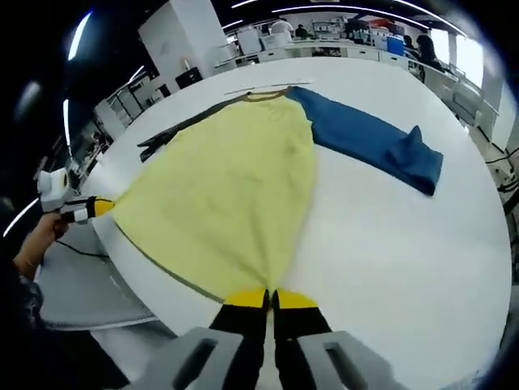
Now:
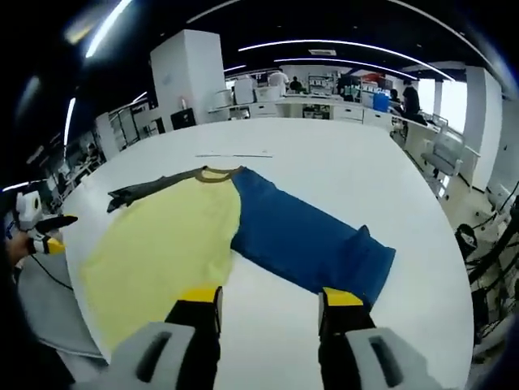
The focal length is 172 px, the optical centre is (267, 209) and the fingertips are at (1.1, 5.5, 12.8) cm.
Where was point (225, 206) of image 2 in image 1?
[289, 113]
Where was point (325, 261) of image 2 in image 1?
[393, 153]
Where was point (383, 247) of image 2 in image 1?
[432, 151]
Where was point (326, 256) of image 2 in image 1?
[392, 149]
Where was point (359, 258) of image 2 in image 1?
[416, 155]
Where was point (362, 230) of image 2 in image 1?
[414, 130]
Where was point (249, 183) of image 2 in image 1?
[304, 96]
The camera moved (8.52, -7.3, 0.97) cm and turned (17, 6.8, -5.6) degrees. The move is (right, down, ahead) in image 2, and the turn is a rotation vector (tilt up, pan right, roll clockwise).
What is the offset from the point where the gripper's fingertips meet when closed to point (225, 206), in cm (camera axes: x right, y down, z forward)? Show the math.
Match in image 1: (289, 113)
Lens distortion: too large to triangulate
Estimated depth: about 29.5 cm
Right of the camera = (x - centre x) * depth / focal length = (225 - 267) * 29.5 / 172 = -7.2 cm
Down from the camera = (y - centre y) * depth / focal length = (206 - 209) * 29.5 / 172 = -0.5 cm
Offset = (right, down, depth) - fingertips = (-7.2, -0.5, 29.5) - (1.1, 5.5, 12.8) = (-8.3, -6.0, 16.7) cm
Between the fingers? no
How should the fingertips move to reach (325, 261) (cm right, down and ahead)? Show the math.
Match in image 1: (393, 153)
Lens distortion: too large to triangulate
Estimated depth: about 19.8 cm
Right of the camera: about 7.2 cm
Down from the camera: about 6.5 cm
Offset = (right, down, depth) - fingertips = (7.2, 6.5, 19.8) - (1.1, 5.5, 12.8) = (6.1, 1.0, 7.0) cm
Between the fingers? no
